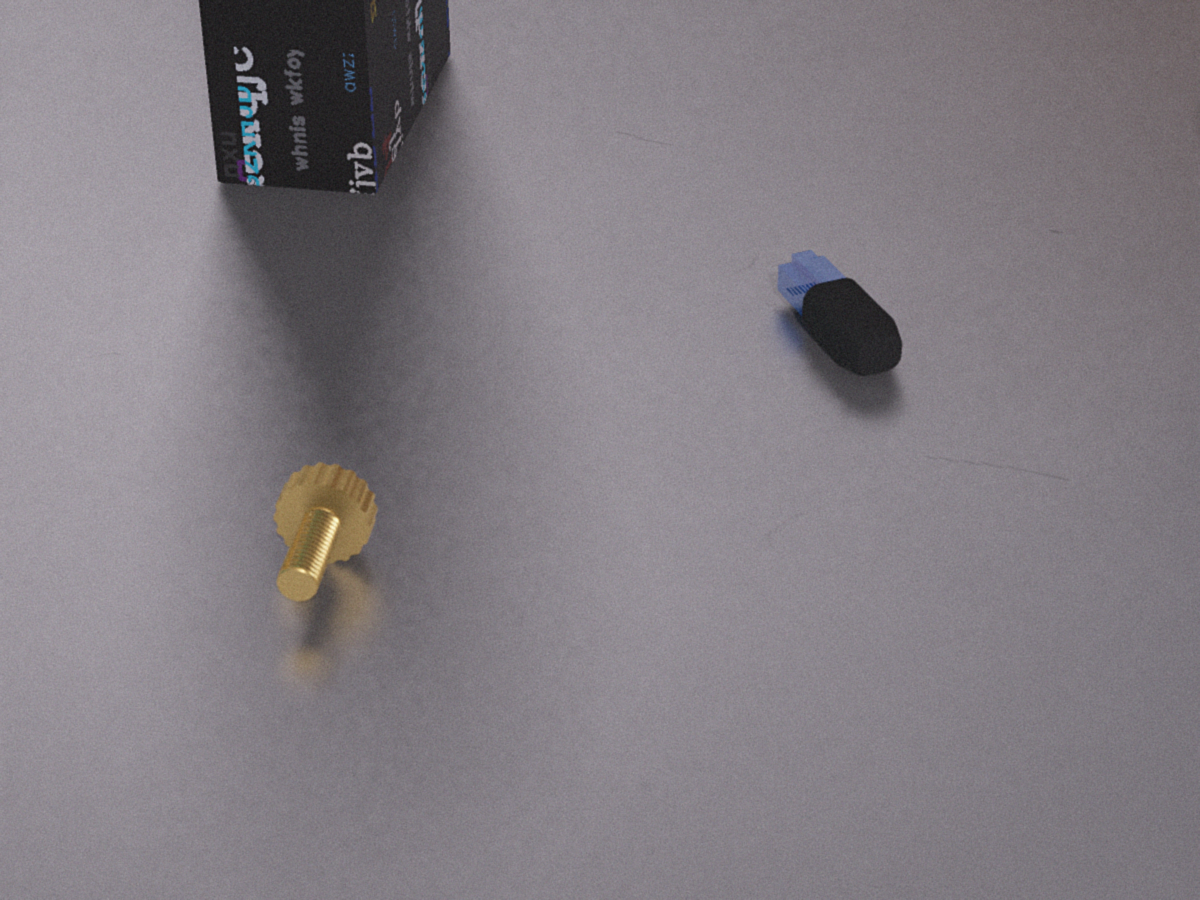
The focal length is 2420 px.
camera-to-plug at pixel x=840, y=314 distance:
534 mm.
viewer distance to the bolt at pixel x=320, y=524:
466 mm.
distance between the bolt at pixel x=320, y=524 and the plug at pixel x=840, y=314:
134 mm.
